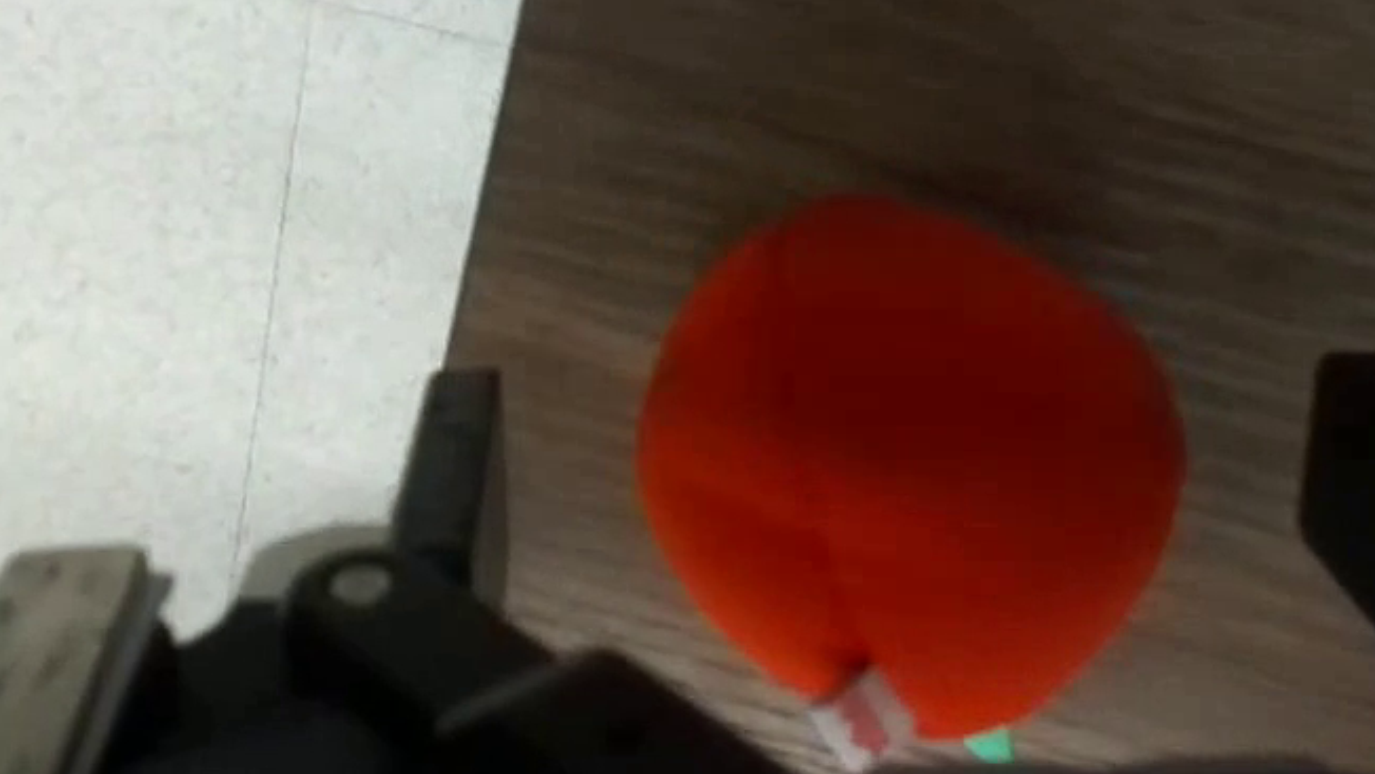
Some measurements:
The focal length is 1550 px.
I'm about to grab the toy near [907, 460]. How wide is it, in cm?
5.1 cm

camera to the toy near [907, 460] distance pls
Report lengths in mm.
138 mm

